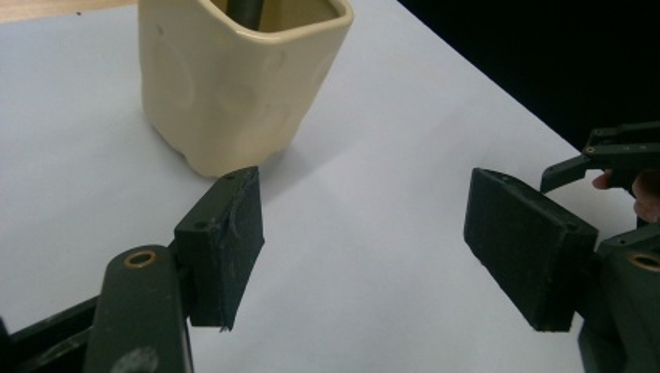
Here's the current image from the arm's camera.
the point at (x=35, y=145) or the point at (x=114, y=117) farther away: the point at (x=114, y=117)
more remote of the point at (x=207, y=356) and the point at (x=372, y=122): the point at (x=372, y=122)
dist the point at (x=207, y=356) to the point at (x=80, y=153): 13.4 cm
further back: the point at (x=25, y=291) or the point at (x=568, y=62): the point at (x=568, y=62)
the point at (x=80, y=153) camera distance: 19.1 cm
the point at (x=25, y=291) → the point at (x=114, y=117) length: 11.1 cm
distance from the point at (x=568, y=62) to the point at (x=372, y=122): 81.1 cm
